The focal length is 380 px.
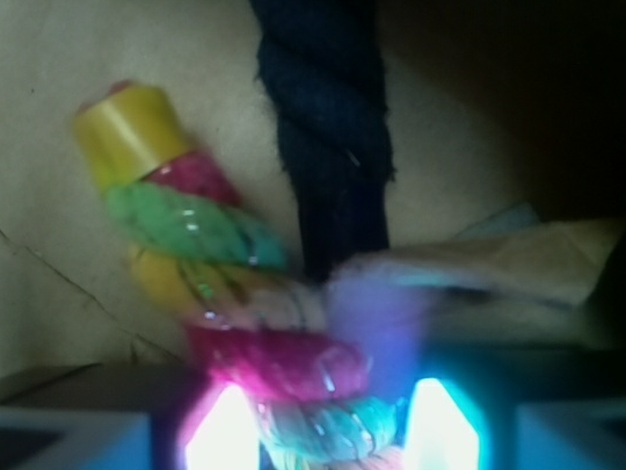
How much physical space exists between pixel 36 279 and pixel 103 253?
0.54 inches

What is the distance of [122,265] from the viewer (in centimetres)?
6.5

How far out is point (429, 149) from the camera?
6.2cm

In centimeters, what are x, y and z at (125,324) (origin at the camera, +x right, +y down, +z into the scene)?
(-3.3, 1.6, 6.5)

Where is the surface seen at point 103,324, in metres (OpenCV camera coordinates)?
(-0.037, 0.016, 0.065)

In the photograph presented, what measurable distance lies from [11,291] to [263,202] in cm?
4.8

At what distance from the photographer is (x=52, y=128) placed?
6.3 cm

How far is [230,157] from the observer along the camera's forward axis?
0.07 m

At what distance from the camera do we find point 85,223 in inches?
2.53

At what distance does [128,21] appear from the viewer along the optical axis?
0.205 feet

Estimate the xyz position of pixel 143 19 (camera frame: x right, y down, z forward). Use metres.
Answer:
(-0.028, -0.036, 0.063)

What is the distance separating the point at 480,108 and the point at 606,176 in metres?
0.03

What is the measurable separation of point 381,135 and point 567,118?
32 millimetres

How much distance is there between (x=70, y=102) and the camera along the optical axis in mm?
63

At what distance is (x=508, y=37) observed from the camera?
0.06 metres

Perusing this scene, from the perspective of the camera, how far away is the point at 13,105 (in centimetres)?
6.3

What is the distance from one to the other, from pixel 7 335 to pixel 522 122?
9.7 centimetres
